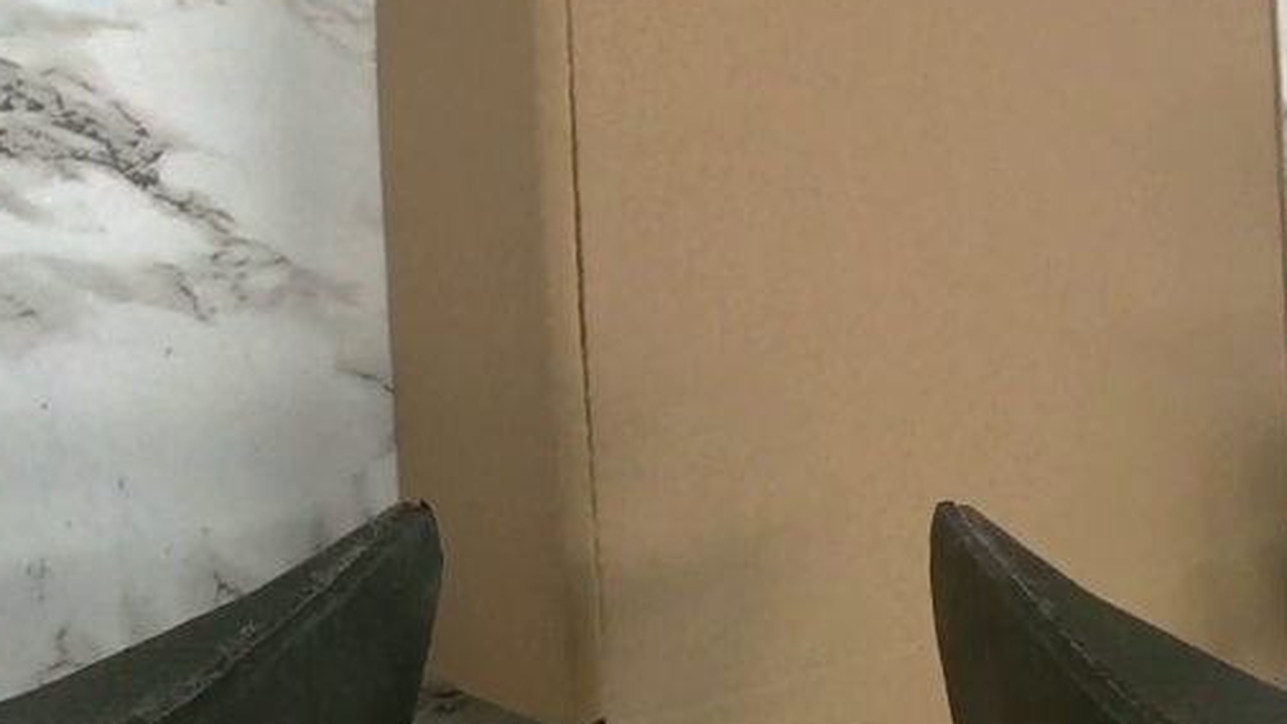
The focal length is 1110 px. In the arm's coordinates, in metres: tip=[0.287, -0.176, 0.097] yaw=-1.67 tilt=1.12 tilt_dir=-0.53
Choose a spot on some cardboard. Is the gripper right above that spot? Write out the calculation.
Cardboard: at (832, 57)
Spot straight below the gripper: (580, 523)
Error right in the image ≈ 0.052 m
Error up in the image ≈ 0.085 m
Image right, in the arm's axes = (cos(yaw), sin(yaw)) = (cos(-1.67), sin(-1.67)) = (-0.099, -0.995)
Image up, in the arm's axes = (-sin(yaw), cos(yaw)) = (0.995, -0.099)
Move = error right × image right + error up × image up = 0.052 × (-0.099, -0.995) + 0.085 × (0.995, -0.099) = (0.079, -0.060) m
New position = tip + move = (0.287, -0.176) + (0.079, -0.060) = (0.366, -0.236) m
Distance to move = √(0.079² + (-0.060)²) = 0.099 m
Lined up (within 0.02 m)? 0.099 ≥ 0.02, so no
